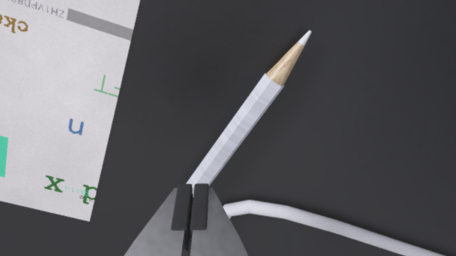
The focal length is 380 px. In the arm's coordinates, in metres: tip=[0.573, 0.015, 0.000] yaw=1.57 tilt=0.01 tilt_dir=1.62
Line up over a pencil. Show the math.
Pencil: pixel (247, 116)
Going straight down, the gripper lands at: (198, 142)
Gap right in the picture ~ 0.020 m
Gap up in the picture ~ 0.016 m
Picture right, in the arm's axes = (cos(yaw), sin(yaw)) = (cos(1.57), sin(1.57)) = (0.001, 1.000)
Picture up, in the arm's axes = (-sin(yaw), cos(yaw)) = (-1.000, 0.001)
Move = gap right * picture right + gap up * picture up = 0.020 * (0.001, 1.000) + 0.016 * (-1.000, 0.001) = (-0.016, 0.020) m
Target = tip + move = (0.573, 0.015) + (-0.016, 0.020) = (0.557, 0.035) m
Distance to move = sqrt((-0.016)**2 + 0.020**2) = 0.026 m
Lined up to begin with (within 0.02 m)? 0.026 >= 0.02, so no
